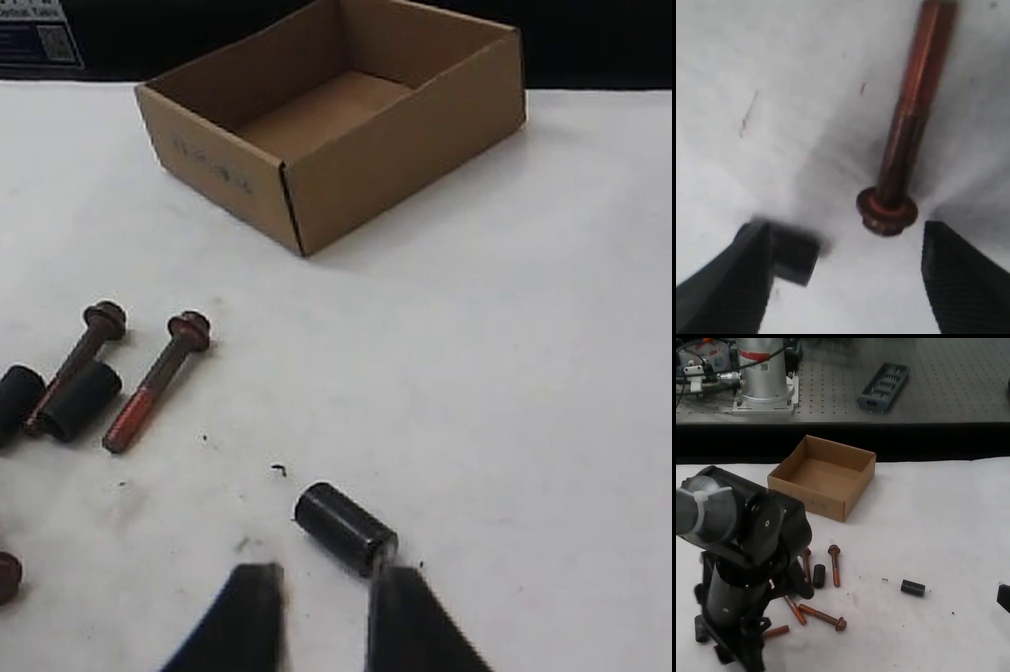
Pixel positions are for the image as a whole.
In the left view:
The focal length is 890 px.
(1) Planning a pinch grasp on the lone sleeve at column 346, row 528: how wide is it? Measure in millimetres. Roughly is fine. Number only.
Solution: 18
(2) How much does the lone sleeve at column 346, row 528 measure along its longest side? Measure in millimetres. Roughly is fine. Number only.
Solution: 37
